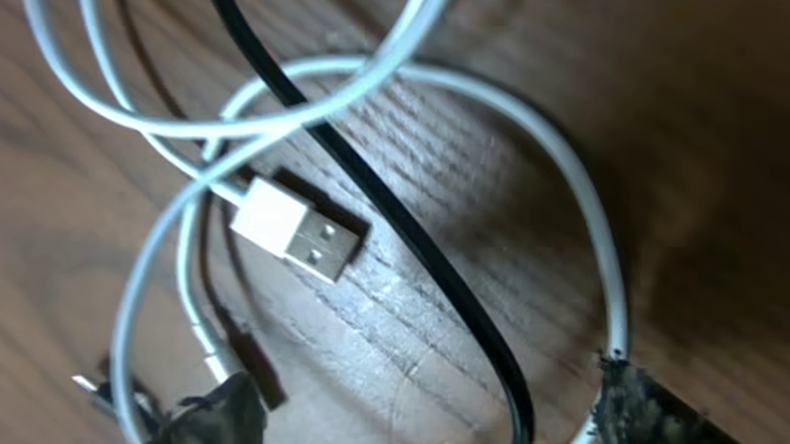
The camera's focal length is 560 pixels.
<question>In this picture, how far from the camera is the plug at x=279, y=220? A rough figure will do.</question>
<answer>120 millimeters</answer>
<question>What width must the gripper clear to close on the plug at x=279, y=220? A rough figure will do.</question>
<answer>13 millimeters</answer>
<question>Need to know how long the plug at x=279, y=220 is before moving on. A rough figure will do.</question>
<answer>26 millimeters</answer>
